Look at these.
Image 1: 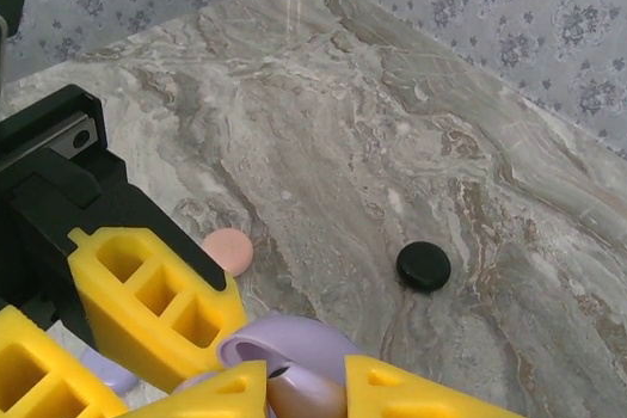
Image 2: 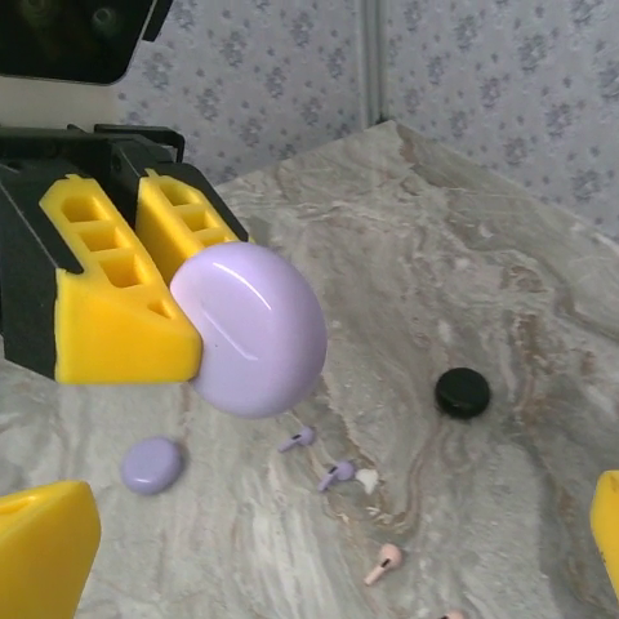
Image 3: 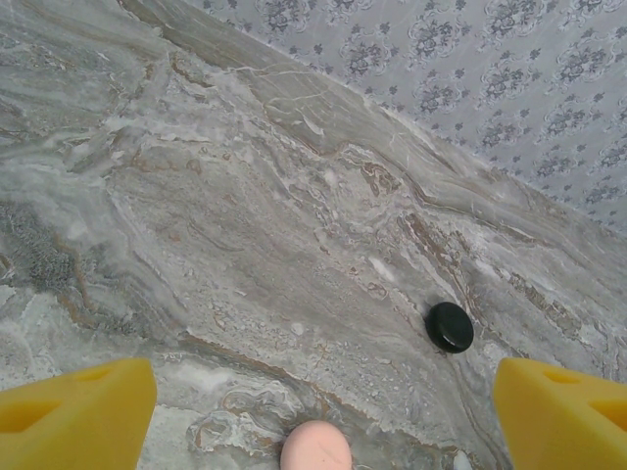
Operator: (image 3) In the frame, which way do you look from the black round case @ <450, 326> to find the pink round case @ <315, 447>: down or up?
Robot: Down.
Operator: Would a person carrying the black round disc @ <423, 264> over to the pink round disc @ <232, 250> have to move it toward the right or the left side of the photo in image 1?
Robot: Left.
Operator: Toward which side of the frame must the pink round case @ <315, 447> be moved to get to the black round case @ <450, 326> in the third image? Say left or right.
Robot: Right.
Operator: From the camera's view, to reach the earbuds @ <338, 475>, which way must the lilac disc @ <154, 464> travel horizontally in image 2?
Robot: Right.
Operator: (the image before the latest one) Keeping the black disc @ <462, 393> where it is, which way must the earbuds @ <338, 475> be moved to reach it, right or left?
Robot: Right.
